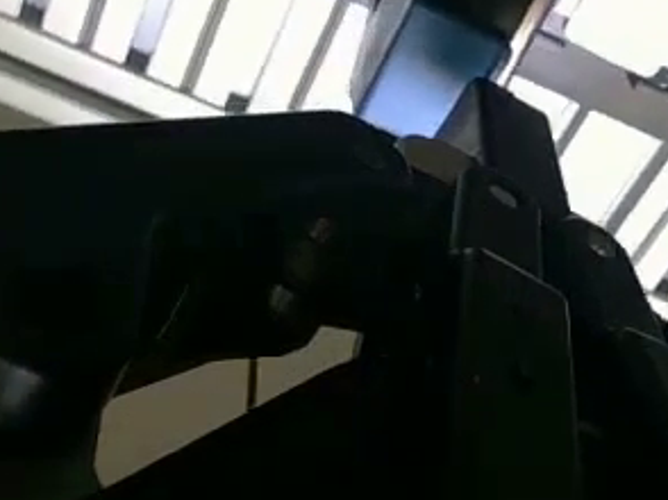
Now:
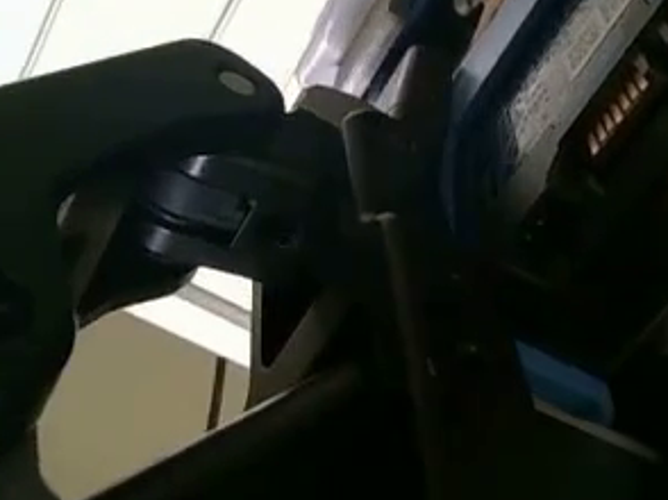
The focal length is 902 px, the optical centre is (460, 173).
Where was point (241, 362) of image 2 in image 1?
hidden
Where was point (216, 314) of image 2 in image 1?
hidden
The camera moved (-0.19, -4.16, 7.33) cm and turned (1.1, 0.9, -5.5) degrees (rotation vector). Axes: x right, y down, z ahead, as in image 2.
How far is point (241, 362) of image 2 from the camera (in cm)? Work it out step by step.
Same point in image 1: hidden, so can't triangulate
Depth by eye ≈ 29.3 cm
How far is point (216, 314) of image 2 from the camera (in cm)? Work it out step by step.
Same point in image 1: hidden, so can't triangulate
Depth by eye ≈ 28.5 cm
